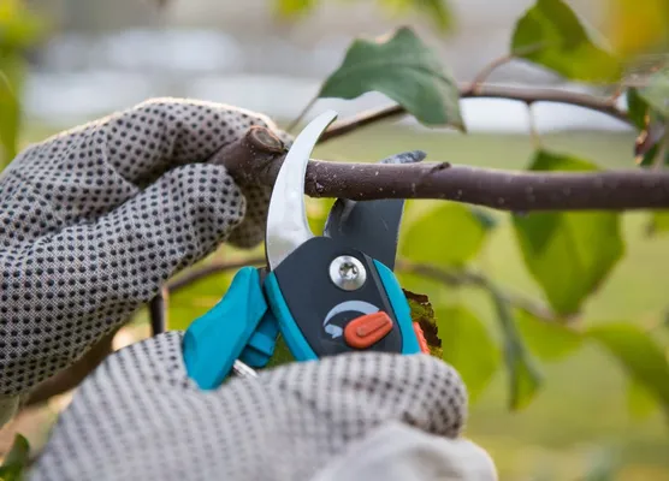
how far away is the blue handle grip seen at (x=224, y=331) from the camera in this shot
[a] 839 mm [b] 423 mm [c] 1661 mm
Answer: [b]
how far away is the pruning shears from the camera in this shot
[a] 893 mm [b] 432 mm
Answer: [b]
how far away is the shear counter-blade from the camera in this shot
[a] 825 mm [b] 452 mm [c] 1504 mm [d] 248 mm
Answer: [b]
